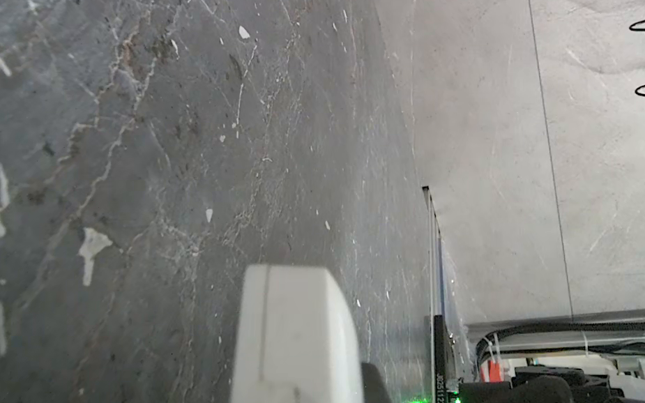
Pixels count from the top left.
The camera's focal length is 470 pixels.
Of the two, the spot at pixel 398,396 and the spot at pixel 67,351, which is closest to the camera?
spot at pixel 67,351
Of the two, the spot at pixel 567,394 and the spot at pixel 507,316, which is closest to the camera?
spot at pixel 567,394
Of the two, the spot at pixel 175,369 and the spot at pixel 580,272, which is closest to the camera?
spot at pixel 175,369
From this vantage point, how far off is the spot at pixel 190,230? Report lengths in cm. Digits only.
13.4
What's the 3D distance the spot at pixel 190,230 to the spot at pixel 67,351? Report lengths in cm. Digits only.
4.7
